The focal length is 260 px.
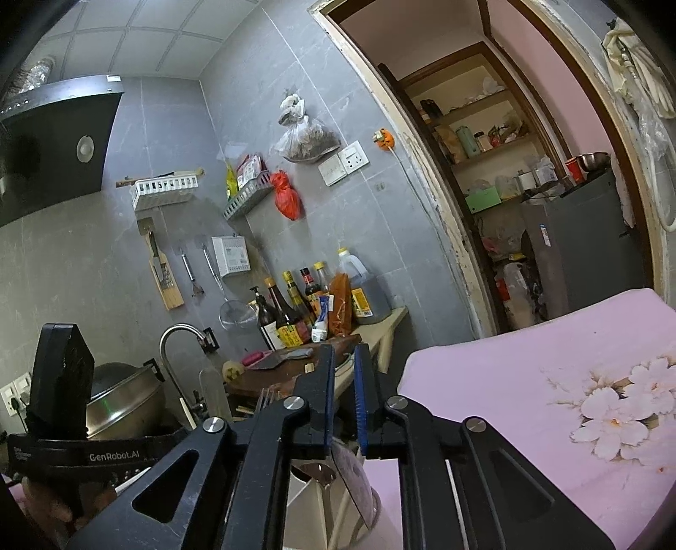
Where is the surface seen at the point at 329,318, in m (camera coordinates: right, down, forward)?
(-0.033, 0.106, 0.827)

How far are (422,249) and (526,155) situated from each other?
1.59 metres

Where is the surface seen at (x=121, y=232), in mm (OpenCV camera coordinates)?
(-752, -183, 644)

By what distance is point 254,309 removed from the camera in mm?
970

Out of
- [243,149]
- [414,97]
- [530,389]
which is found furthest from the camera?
[414,97]

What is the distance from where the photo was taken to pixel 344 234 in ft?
2.84

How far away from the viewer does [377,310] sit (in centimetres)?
79.5

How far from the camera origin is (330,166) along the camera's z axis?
801mm

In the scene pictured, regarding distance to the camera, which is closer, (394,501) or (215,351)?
(394,501)

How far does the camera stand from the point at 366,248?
840 millimetres

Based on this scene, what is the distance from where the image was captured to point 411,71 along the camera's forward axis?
147.1cm

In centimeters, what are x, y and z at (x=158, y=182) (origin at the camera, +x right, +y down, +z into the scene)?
(-62.4, -35.5, 68.3)

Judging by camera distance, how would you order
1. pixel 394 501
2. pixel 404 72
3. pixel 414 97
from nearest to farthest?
1. pixel 394 501
2. pixel 404 72
3. pixel 414 97

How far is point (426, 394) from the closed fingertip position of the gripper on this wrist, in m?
0.28

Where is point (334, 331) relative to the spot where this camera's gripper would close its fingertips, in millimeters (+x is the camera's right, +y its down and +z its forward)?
(-16, 108, 679)

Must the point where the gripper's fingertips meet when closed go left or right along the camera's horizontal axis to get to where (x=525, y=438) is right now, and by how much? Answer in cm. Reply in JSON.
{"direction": "right", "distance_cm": 19.2}

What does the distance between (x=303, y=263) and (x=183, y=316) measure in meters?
0.50

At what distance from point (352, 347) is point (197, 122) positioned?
1283 mm

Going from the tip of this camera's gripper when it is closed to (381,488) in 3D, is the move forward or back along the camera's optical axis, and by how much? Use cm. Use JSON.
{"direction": "forward", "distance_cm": 8.7}

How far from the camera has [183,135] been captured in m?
0.91

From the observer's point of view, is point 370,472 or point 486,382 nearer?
point 370,472

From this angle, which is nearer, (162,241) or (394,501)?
(394,501)

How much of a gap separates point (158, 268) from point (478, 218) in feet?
6.27

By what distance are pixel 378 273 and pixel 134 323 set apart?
0.82 meters

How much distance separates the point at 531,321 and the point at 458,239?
118.2cm

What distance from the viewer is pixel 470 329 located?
73.9 cm

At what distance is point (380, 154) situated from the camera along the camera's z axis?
2.346ft
